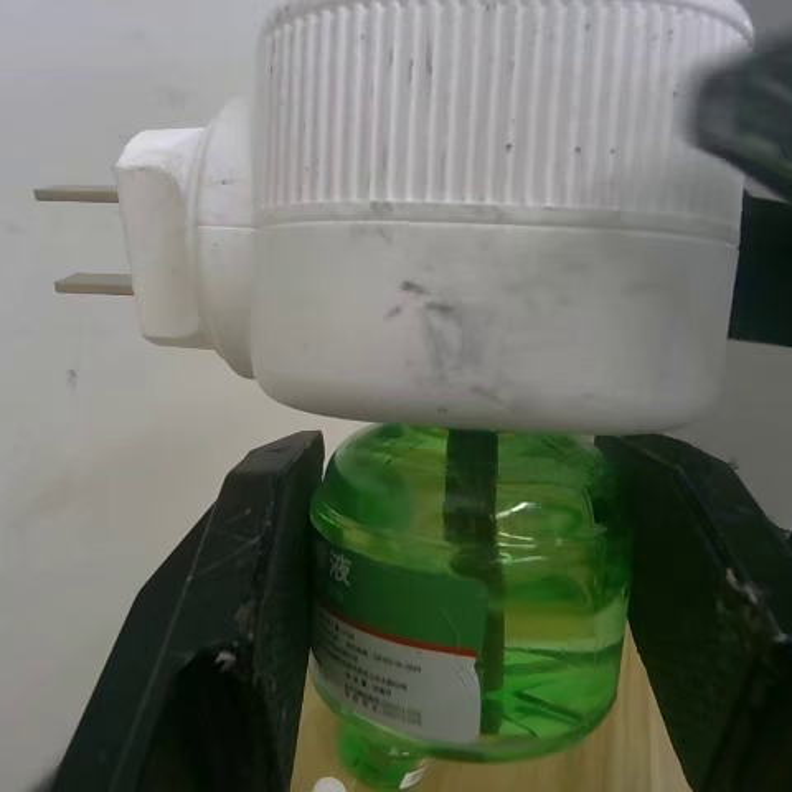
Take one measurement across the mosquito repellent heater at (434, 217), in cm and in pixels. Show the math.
Physical span ≈ 6.7 cm
Edge pixels: (126, 217), (740, 217)
Apparent span = 740 - 126 = 614 px
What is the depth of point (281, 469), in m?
0.079
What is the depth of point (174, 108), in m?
0.176
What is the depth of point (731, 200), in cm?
6.2
